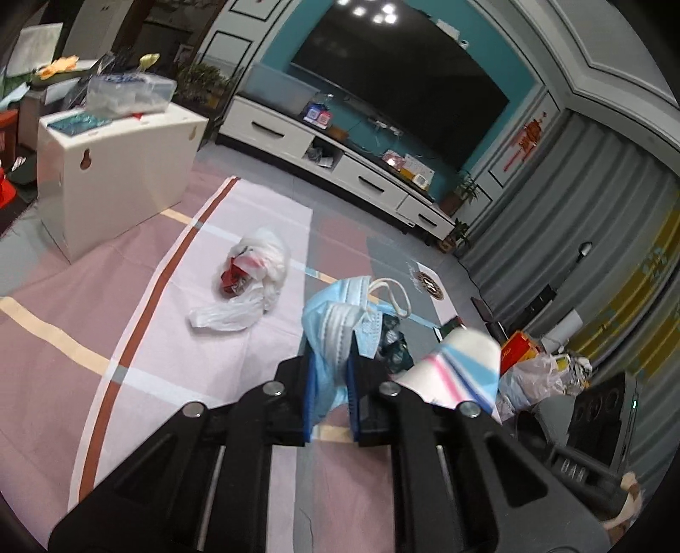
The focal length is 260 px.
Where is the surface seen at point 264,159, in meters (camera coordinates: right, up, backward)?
(-0.462, 0.808, -1.683)

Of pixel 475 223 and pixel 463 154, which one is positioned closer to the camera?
pixel 463 154

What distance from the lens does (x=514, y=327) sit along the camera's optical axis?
1655 mm

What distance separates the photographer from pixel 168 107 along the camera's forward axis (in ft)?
0.689

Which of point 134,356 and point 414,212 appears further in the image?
point 414,212

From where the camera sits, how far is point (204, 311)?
0.197 meters

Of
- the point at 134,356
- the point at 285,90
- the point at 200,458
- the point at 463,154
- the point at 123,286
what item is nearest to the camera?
the point at 200,458

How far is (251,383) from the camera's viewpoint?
0.648ft

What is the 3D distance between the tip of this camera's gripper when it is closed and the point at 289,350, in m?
0.127

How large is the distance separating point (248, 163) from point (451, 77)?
1.742 meters

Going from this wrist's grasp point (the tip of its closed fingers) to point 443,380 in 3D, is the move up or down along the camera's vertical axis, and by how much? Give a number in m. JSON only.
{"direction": "down", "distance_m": 0.040}

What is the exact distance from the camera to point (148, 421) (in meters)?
0.127

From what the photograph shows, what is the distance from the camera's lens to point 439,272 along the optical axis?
204.0cm

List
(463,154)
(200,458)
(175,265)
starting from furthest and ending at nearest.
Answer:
(463,154), (175,265), (200,458)

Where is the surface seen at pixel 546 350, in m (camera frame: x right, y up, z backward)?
(1.559, -0.554, -1.330)

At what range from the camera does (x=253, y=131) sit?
4.912ft

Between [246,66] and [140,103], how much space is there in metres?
1.838

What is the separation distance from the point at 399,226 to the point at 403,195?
0.322m

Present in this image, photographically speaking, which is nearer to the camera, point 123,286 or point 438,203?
point 123,286

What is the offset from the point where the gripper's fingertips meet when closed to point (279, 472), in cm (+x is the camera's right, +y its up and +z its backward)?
(-3.8, -11.5, -2.2)

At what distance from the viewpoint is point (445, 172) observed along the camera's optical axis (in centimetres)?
211.2

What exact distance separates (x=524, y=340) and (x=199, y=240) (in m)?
1.454

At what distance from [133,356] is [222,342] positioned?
82 millimetres

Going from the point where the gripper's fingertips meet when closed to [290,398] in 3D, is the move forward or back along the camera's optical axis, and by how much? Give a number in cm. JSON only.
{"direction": "back", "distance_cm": 6.1}

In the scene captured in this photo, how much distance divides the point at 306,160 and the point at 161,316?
171.7cm

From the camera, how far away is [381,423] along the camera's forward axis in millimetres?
63

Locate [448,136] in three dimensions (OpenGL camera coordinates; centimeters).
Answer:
(101.4, 116.8, -183.4)
